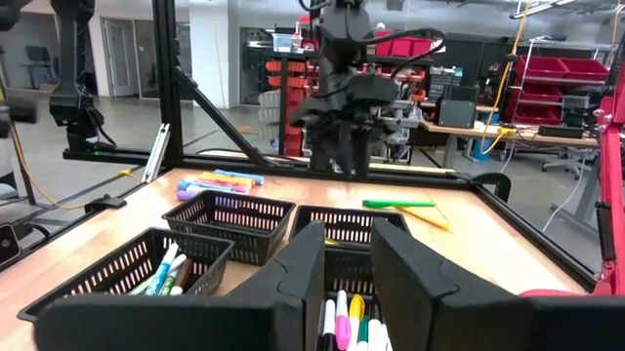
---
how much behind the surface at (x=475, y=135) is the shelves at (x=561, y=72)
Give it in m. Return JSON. {"result_m": 0.98}
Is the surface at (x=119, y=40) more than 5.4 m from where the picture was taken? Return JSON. {"result": false}
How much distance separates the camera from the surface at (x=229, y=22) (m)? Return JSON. {"result_m": 4.19}
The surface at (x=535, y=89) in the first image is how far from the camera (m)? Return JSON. {"result_m": 2.99}
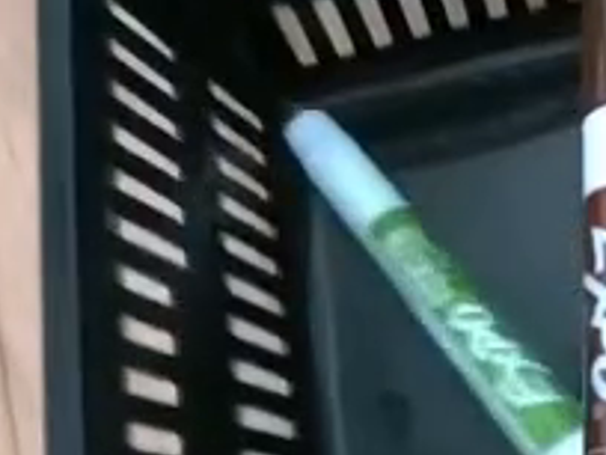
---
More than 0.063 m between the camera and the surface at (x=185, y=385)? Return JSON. {"result": true}
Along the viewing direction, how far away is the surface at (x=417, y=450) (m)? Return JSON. {"result_m": 0.15}
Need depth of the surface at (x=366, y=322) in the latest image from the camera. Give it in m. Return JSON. {"result_m": 0.16}
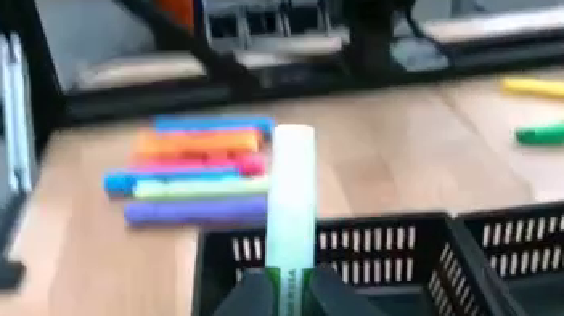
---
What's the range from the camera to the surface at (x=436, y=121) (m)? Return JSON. {"result_m": 0.52}
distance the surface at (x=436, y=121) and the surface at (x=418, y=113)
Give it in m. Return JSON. {"result_m": 0.02}
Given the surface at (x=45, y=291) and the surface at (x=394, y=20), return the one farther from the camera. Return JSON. {"result": "surface at (x=394, y=20)"}
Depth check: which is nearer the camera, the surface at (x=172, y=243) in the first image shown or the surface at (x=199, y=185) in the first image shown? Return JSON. {"result": "surface at (x=172, y=243) in the first image shown"}
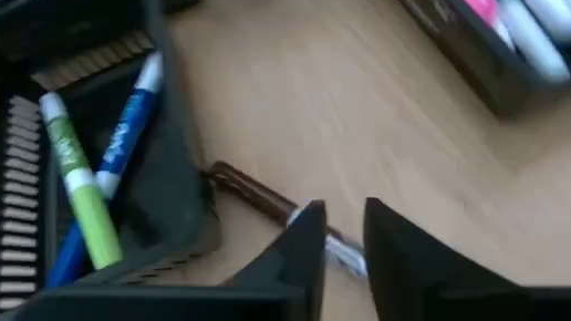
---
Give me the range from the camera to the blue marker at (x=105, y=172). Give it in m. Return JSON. {"result_m": 0.18}
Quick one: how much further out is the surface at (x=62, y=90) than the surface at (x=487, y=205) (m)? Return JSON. {"result_m": 0.08}
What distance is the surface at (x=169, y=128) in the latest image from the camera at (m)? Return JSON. {"result_m": 0.20}
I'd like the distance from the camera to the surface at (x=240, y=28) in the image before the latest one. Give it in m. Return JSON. {"result_m": 2.14}
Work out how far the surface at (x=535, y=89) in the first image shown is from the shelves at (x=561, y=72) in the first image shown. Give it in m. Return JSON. {"result_m": 0.27}
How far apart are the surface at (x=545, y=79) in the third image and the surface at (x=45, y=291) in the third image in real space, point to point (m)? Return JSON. {"result_m": 0.53}
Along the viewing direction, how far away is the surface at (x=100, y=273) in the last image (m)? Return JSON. {"result_m": 0.13}
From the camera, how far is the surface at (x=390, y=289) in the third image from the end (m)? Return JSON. {"result_m": 0.16}
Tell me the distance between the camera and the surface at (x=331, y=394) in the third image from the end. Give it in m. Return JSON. {"result_m": 0.16}
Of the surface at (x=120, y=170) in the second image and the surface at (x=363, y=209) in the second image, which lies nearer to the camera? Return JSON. {"result": "surface at (x=120, y=170) in the second image"}
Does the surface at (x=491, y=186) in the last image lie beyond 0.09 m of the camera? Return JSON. {"result": true}
